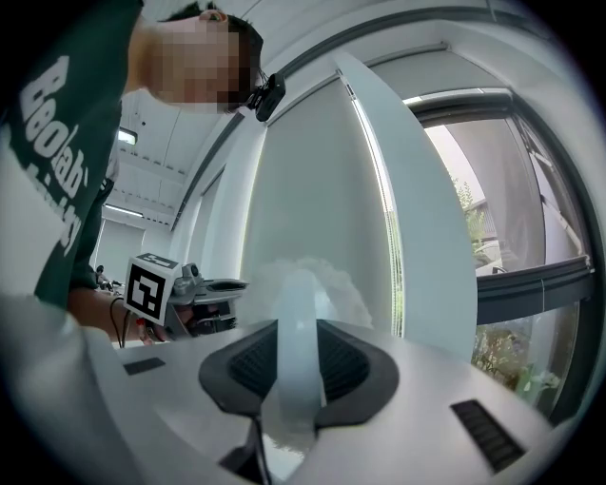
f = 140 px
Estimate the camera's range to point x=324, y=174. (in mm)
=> ~552 millimeters
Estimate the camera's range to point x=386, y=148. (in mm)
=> ~403 millimeters
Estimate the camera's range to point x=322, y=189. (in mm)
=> ~541 millimeters
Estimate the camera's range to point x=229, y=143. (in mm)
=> ~1360 millimeters
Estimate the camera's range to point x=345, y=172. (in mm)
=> ~490 millimeters
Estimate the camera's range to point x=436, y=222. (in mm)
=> ~282 millimeters
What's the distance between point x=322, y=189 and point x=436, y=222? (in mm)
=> ~395 millimeters
